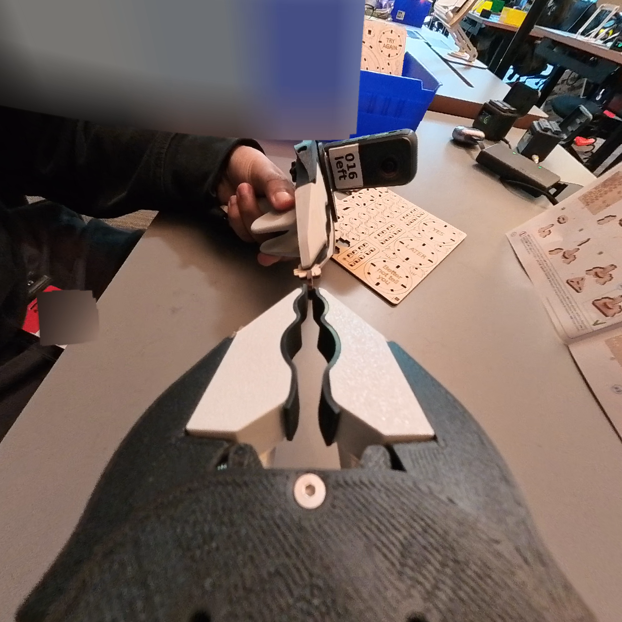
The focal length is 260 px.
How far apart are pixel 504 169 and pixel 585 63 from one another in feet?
7.967

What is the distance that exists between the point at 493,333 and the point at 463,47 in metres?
1.297

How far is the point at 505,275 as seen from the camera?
1.035 feet

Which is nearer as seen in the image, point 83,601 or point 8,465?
point 83,601

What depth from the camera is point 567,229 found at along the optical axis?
0.307m

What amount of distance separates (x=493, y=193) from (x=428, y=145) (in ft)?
0.561

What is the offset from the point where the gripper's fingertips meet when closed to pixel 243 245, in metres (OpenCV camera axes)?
(-0.073, -0.057, 0.131)

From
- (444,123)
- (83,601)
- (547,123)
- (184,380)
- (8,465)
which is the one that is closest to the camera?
(83,601)

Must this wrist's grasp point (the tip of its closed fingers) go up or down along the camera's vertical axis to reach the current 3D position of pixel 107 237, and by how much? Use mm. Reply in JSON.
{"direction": "up", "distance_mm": 77}

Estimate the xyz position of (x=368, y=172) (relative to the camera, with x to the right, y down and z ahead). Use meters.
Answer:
(0.056, -0.135, 0.255)

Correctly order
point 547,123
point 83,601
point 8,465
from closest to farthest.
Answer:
point 83,601 < point 8,465 < point 547,123

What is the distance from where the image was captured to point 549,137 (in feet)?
1.673

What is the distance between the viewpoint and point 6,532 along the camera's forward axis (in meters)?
0.135

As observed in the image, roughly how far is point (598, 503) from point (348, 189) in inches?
12.73

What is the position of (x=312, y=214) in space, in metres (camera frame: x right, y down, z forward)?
(0.001, -0.063, 0.170)

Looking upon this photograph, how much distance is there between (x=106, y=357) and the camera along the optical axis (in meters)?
0.194

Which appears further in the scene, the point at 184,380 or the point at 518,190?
the point at 518,190

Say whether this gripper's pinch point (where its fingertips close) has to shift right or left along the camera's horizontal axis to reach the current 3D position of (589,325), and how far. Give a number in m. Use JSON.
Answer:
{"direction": "right", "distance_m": 0.270}

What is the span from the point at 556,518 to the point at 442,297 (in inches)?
7.38

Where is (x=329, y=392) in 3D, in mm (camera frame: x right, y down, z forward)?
(5, 23, 74)

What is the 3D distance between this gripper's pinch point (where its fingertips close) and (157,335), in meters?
0.140

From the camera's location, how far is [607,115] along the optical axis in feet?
6.234

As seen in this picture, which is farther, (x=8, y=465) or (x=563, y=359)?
(x=563, y=359)

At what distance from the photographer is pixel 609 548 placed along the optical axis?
16.8 centimetres

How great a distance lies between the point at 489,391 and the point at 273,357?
22.0cm

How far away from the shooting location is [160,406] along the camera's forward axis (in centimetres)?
7.0

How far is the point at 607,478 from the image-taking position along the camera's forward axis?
0.193 meters
